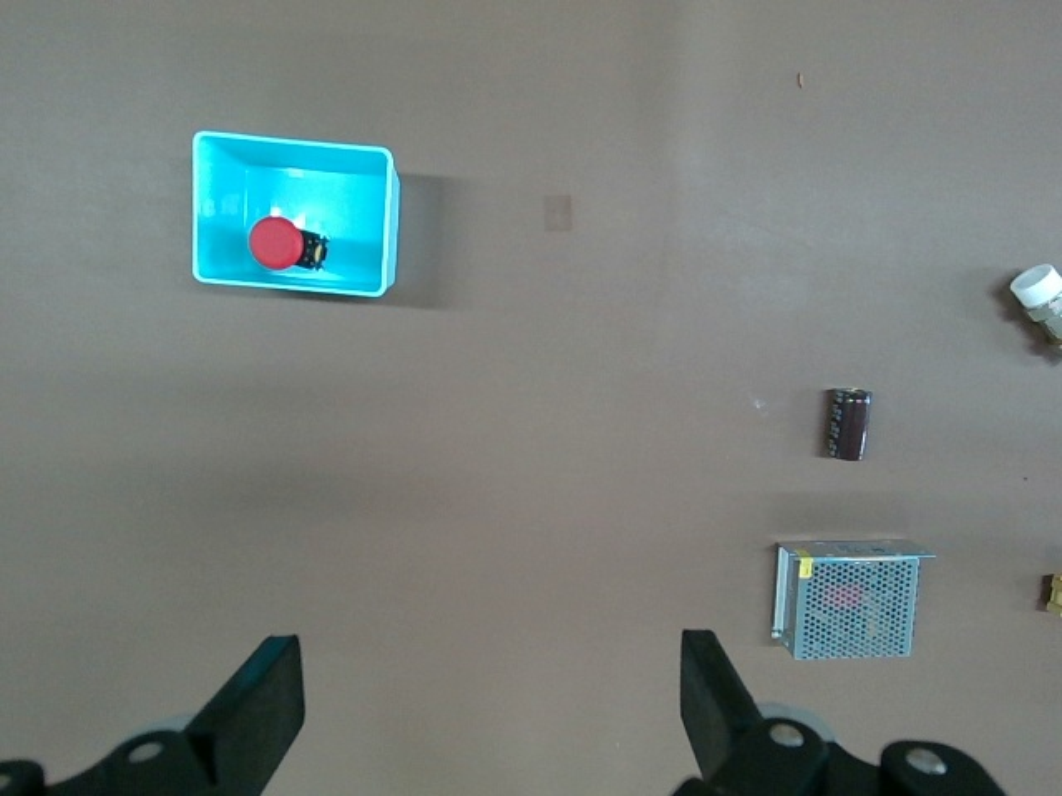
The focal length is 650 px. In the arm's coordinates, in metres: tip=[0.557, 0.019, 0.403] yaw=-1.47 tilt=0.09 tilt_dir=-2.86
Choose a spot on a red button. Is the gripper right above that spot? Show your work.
Red button: pixel (274, 236)
Spot straight below the gripper: (517, 395)
Offset right in the picture ≈ -0.172 m
Offset up in the picture ≈ 0.133 m
Picture right, in the arm's axes = (cos(yaw), sin(yaw)) = (cos(-1.47), sin(-1.47)) = (0.101, -0.995)
Picture up, in the arm's axes = (-sin(yaw), cos(yaw)) = (0.995, 0.101)
Move = offset right × picture right + offset up × picture up = -0.172 × (0.101, -0.995) + 0.133 × (0.995, 0.101) = (0.115, 0.185) m
New position = tip + move = (0.557, 0.019) + (0.115, 0.185) = (0.672, 0.204) m
Distance to move = √(0.115² + 0.185²) = 0.218 m
Lined up (within 0.02 m)? 0.218 ≥ 0.02, so no
